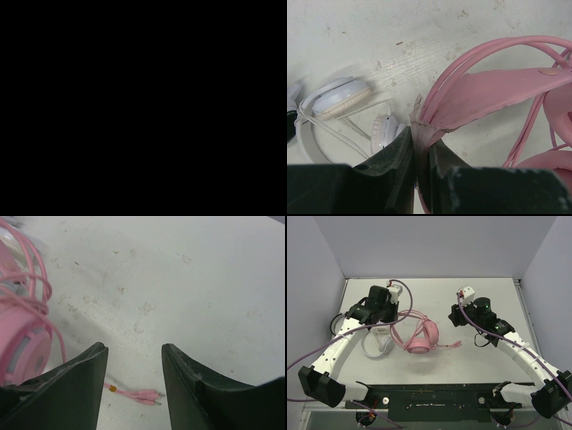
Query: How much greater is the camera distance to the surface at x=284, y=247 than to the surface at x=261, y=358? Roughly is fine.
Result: ~6 cm
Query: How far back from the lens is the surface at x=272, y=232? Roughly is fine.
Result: ~44 cm
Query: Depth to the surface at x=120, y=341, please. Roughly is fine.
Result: ~38 cm
